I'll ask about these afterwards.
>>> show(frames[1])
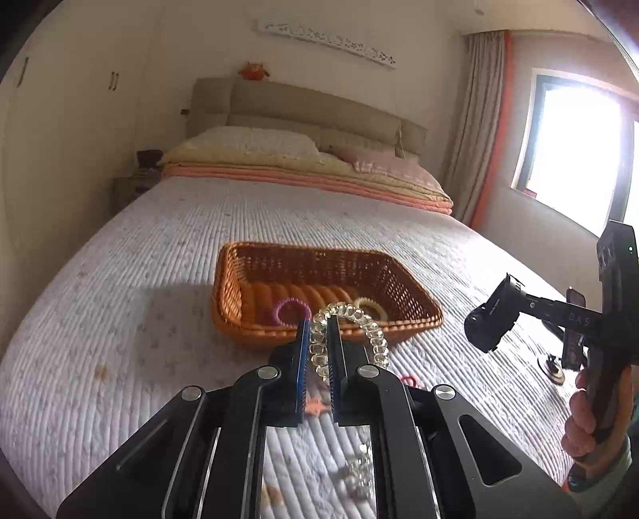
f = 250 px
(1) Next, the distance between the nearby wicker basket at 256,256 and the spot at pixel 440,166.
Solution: 238.2cm
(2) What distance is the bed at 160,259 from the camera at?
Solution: 36.9cm
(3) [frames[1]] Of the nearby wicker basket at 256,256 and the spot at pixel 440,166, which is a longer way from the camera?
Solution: the spot at pixel 440,166
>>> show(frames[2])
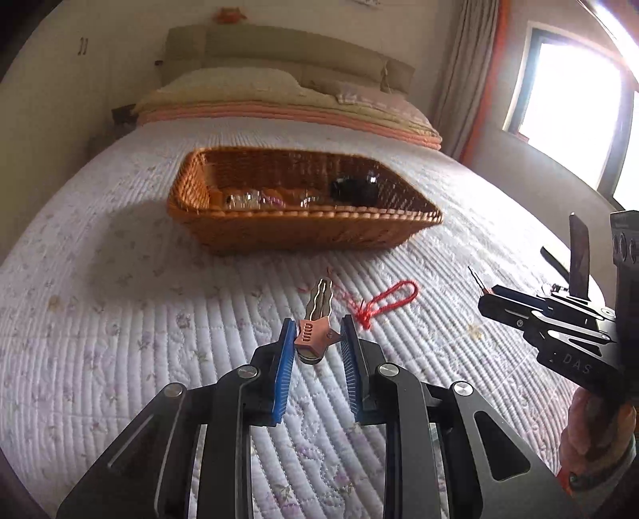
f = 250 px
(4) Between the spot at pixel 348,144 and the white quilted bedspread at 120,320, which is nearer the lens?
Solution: the white quilted bedspread at 120,320
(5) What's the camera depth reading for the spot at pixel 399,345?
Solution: 18.5cm
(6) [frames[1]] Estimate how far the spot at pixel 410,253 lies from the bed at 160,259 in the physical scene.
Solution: 60.1cm
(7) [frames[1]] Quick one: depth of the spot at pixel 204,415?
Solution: 6.3cm
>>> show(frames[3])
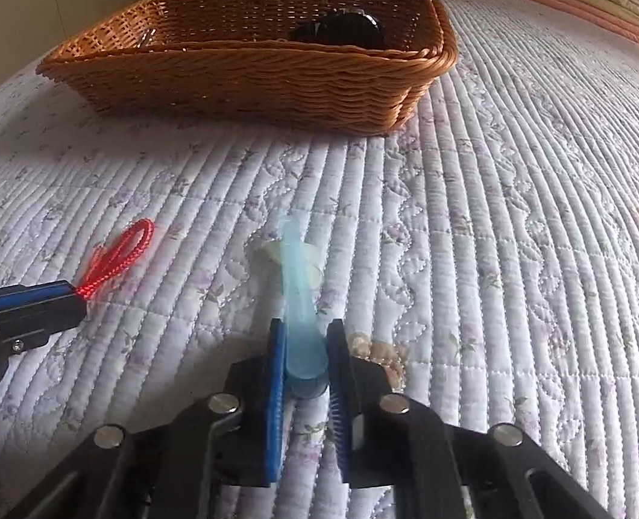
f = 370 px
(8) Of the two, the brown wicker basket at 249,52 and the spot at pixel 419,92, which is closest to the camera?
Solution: the brown wicker basket at 249,52
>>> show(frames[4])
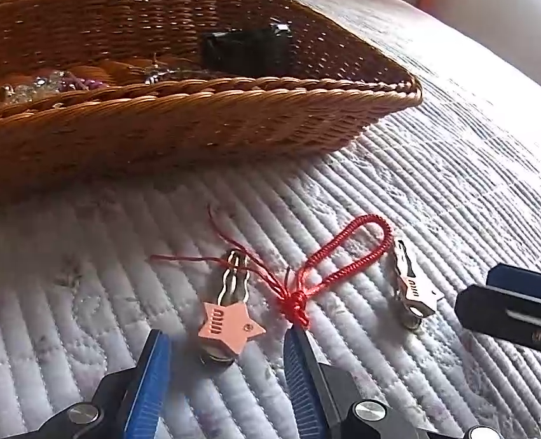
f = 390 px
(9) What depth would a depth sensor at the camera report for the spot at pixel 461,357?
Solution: 15.7cm
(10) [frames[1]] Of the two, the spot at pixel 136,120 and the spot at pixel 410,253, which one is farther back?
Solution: the spot at pixel 136,120
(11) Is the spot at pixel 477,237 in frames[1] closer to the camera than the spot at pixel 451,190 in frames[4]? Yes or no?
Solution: no
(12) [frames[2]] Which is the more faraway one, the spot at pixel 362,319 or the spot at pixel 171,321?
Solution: the spot at pixel 362,319
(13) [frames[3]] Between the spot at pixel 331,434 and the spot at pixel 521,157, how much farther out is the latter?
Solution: 9.3cm
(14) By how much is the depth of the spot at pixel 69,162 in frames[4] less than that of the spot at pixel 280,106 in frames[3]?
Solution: 5.2cm
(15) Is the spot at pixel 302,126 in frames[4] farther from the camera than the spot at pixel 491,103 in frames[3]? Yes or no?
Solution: no
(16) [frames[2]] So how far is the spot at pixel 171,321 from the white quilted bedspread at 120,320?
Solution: 4.7cm
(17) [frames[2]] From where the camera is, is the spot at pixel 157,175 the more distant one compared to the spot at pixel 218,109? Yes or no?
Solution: no
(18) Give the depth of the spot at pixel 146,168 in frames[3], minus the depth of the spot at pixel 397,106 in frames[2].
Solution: -99.8cm
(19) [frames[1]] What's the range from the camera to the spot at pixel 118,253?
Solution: 35.1cm
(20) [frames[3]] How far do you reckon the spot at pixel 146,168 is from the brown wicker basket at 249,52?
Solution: 8.9cm
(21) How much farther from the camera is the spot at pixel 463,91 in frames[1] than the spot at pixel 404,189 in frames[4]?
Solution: 144.6cm
